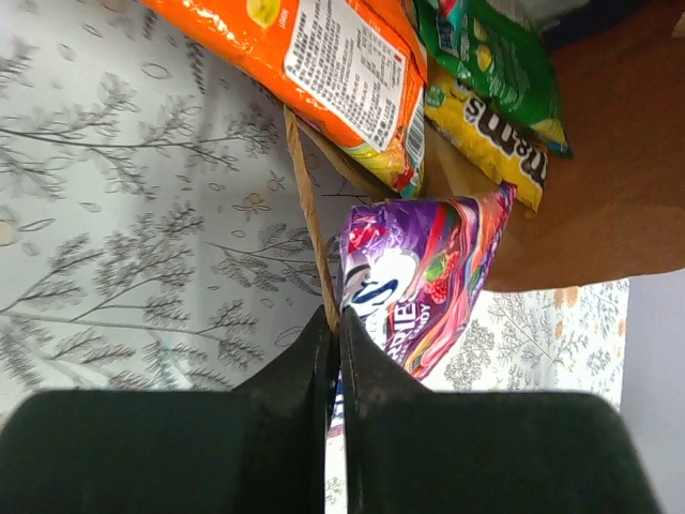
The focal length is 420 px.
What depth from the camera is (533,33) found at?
0.258m

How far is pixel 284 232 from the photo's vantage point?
21.1 centimetres

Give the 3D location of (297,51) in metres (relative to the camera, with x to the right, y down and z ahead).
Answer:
(-0.015, -0.071, 0.142)

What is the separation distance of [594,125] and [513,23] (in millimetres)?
82

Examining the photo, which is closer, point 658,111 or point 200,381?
point 200,381

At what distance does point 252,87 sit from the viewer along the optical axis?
19.5 centimetres

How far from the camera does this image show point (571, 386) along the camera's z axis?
497mm

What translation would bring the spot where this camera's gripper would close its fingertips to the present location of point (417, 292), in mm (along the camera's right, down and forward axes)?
(33, -6, 12)

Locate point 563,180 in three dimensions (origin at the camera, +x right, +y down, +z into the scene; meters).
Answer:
(0.141, -0.050, 0.263)

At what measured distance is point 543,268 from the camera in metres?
0.260

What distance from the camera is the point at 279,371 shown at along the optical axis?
3.45 inches

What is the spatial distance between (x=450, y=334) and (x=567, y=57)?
216mm

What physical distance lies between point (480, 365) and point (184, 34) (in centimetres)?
30.9

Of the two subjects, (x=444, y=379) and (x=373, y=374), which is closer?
(x=373, y=374)

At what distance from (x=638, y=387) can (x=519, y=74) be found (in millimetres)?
668

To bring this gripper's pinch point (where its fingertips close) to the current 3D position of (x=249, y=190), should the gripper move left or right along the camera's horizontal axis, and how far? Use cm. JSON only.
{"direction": "left", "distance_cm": 4.0}

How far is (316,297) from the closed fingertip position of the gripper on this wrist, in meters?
0.078

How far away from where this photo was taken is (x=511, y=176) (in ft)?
0.813

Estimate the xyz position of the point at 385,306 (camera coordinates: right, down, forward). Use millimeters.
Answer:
(16, 17, 150)

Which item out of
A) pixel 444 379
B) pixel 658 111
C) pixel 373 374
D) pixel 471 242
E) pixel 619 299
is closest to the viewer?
pixel 373 374

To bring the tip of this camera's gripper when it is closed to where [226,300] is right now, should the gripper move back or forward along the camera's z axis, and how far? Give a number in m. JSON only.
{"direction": "forward", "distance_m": 0.042}

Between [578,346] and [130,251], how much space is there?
1.713 ft

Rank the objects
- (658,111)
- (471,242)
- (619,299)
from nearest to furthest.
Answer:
1. (471,242)
2. (658,111)
3. (619,299)

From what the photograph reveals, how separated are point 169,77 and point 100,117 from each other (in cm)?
3.3

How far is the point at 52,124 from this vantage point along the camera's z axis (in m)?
0.145

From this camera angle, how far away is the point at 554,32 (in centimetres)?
27.7

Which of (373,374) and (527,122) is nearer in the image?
(373,374)
